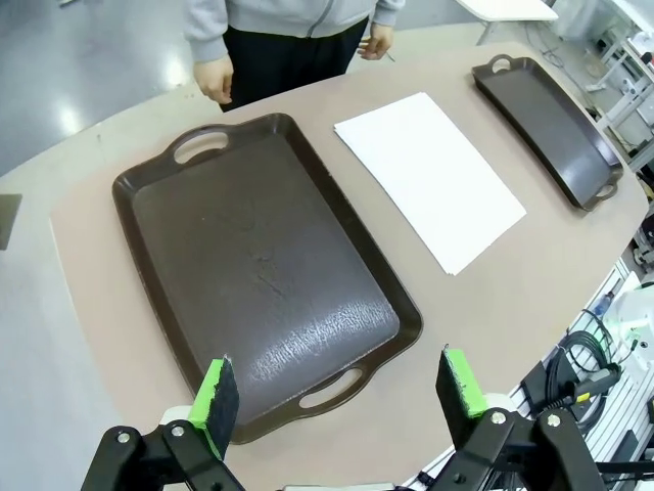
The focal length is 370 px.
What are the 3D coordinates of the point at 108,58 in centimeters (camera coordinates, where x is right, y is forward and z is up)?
(-127.8, 169.5, 112.2)

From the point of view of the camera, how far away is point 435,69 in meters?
0.69

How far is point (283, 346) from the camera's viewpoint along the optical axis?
0.43m

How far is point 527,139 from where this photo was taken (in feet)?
2.10

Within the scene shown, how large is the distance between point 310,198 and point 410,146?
0.21m

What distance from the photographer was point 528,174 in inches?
24.71

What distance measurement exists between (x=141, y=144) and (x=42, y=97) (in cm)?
86.2

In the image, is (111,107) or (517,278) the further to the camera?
(111,107)

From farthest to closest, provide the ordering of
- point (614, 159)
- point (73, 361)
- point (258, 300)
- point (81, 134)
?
point (81, 134) > point (73, 361) > point (614, 159) > point (258, 300)

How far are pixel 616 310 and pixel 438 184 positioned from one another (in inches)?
23.77

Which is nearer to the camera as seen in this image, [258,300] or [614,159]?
[258,300]

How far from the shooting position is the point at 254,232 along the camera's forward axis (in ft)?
1.58

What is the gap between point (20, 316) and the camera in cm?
111.0

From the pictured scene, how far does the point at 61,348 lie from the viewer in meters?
1.11

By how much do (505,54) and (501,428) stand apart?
0.91 m

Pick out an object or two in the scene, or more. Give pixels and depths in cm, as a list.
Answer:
- worktop (512, 298): 52.0 cm

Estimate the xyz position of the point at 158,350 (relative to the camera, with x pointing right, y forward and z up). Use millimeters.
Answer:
(-206, 410, -123)

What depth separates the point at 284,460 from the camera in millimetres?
383
